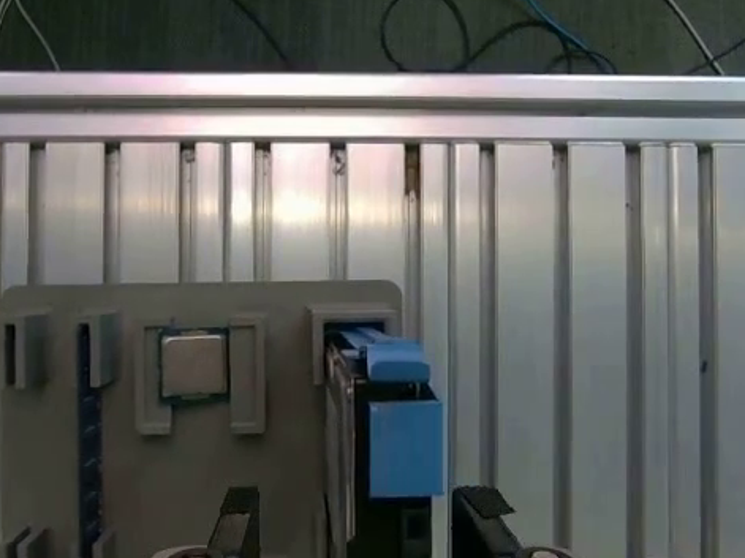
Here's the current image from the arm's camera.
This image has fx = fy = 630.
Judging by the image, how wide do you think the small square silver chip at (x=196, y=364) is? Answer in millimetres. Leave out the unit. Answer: 33
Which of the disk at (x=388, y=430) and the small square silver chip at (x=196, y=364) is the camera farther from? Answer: small square silver chip
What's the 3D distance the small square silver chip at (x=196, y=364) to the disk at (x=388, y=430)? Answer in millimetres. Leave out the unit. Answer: 161
